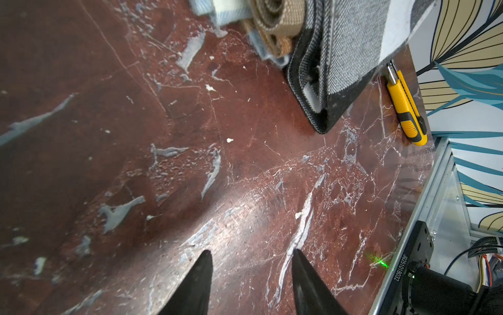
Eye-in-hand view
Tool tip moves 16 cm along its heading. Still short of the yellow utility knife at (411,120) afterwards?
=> Yes
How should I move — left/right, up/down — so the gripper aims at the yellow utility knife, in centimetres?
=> right by 25.3 and up by 1.0
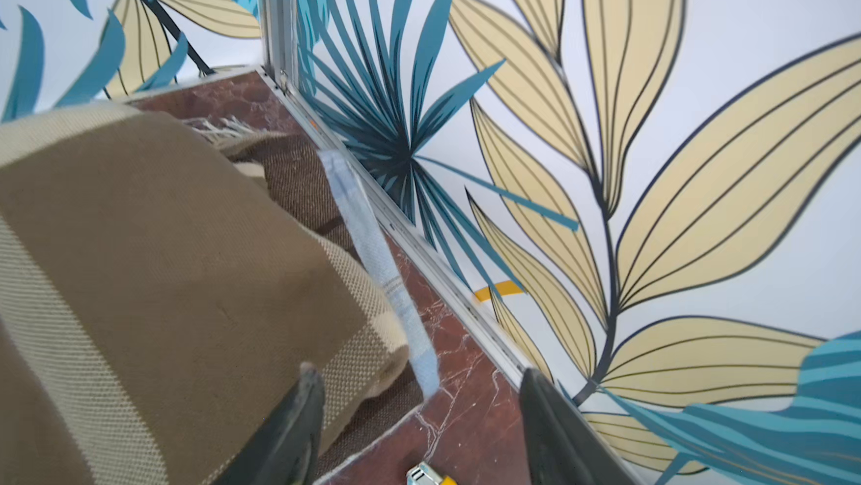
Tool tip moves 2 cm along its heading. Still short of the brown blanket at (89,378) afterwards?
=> Yes
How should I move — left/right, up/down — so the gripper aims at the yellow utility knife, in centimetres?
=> left by 0.1 and down by 20.7
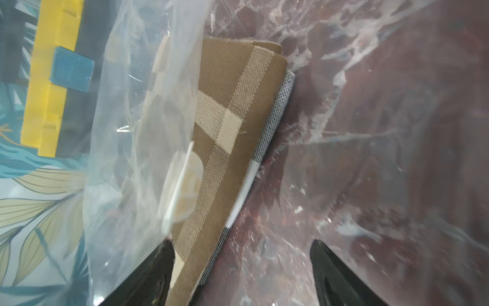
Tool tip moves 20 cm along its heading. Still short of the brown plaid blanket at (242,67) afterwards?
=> No
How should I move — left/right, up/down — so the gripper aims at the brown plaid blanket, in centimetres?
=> right by 0.0 and up by 8.1
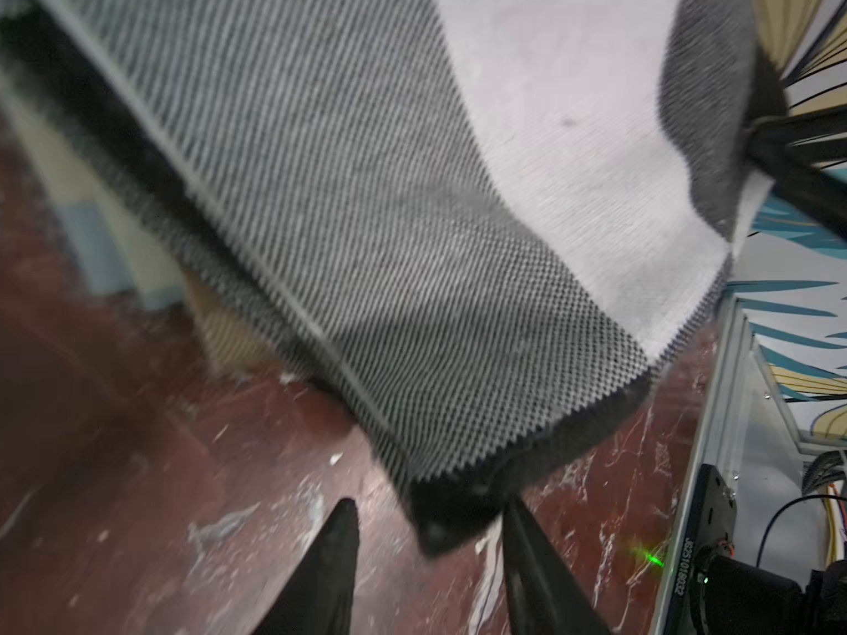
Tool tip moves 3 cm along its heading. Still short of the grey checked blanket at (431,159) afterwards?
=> Yes
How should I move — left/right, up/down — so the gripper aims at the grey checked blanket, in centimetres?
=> right by 0.1 and up by 7.4
